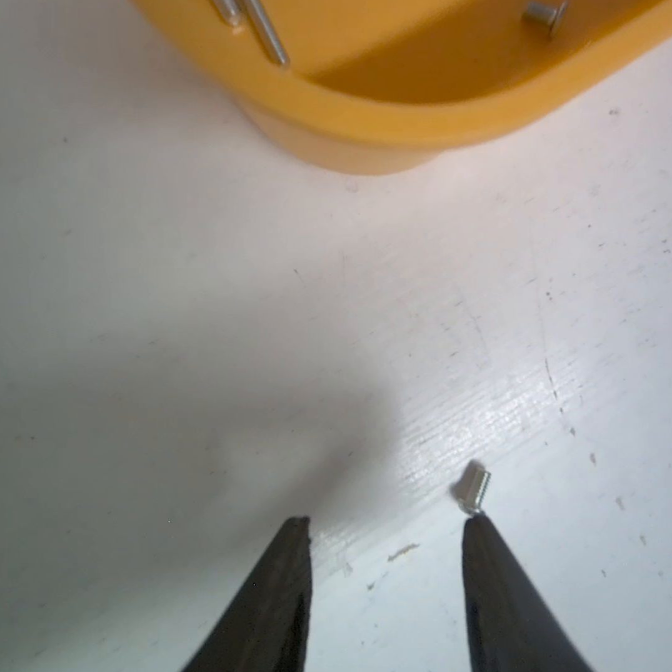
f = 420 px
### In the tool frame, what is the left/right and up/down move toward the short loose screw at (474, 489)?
right 2.6 centimetres, down 2.5 centimetres

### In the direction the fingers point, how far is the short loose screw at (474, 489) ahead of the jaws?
3.3 centimetres

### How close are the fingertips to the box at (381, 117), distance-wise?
8.2 centimetres

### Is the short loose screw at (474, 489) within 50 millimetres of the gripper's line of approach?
yes

